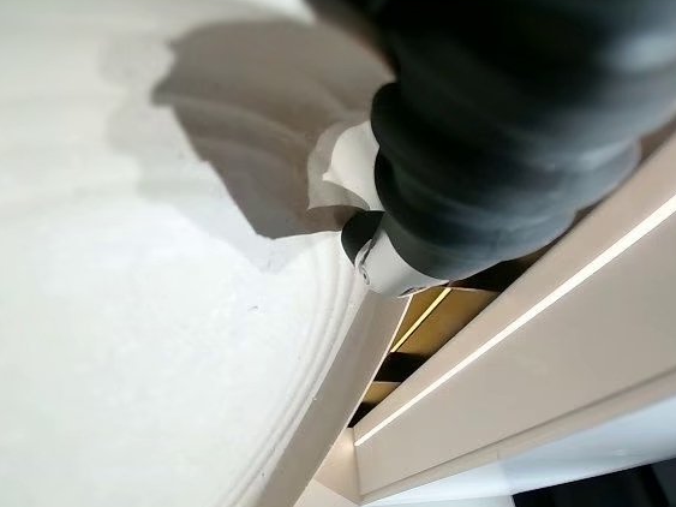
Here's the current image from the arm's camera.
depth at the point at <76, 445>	14 centimeters
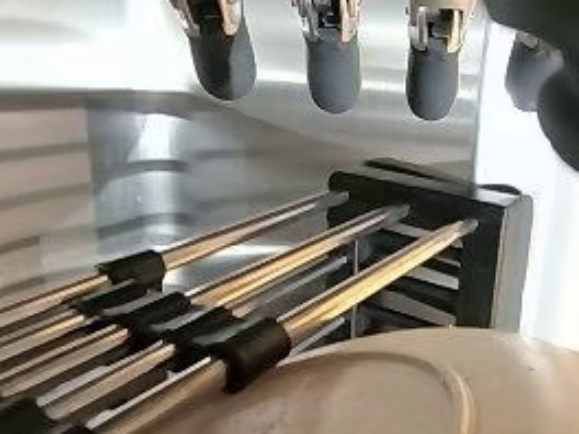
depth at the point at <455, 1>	16 centimeters
